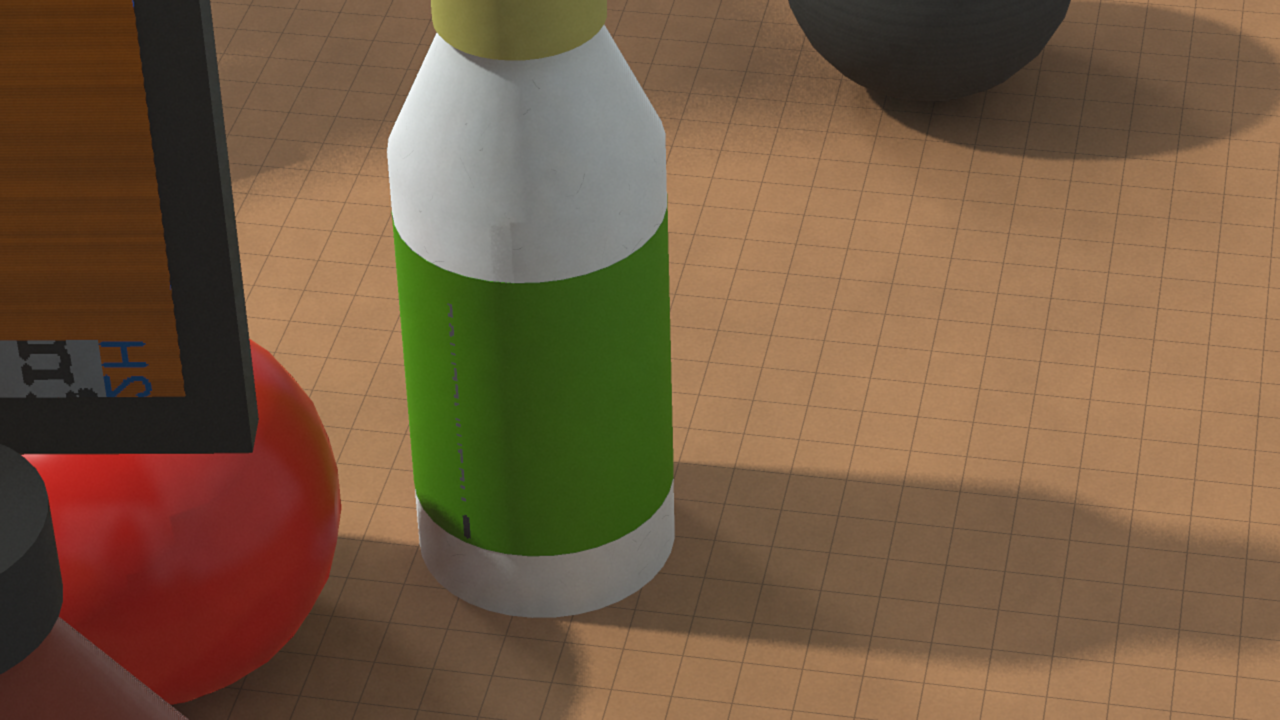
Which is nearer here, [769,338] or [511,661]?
[511,661]

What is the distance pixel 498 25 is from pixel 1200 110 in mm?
249

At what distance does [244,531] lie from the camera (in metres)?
0.576

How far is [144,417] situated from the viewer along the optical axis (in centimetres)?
50.2

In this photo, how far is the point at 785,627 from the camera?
24.58 inches

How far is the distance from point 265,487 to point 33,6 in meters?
0.140

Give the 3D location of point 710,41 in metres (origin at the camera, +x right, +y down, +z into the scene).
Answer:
(0.016, -0.074, 0.789)

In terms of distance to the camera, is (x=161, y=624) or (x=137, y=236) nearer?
(x=137, y=236)

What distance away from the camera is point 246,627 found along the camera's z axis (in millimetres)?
583

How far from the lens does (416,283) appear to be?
59.4 centimetres

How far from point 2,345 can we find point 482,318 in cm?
11.5

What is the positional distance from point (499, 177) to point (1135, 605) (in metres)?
0.149

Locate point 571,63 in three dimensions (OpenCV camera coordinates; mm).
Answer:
(-12, -50, 571)

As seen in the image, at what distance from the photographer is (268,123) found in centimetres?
76.6

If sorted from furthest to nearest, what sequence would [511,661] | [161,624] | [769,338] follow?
[769,338]
[511,661]
[161,624]

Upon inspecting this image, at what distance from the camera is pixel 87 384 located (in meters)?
0.497

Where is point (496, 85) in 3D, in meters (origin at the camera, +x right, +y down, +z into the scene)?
(-0.024, -0.046, 0.570)

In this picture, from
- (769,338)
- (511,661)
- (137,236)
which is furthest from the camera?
(769,338)

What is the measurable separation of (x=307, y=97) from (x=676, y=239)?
0.103m

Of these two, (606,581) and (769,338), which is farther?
(769,338)

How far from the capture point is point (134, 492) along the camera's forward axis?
0.569 m

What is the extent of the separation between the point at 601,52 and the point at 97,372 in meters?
0.122

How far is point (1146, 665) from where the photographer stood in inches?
24.16
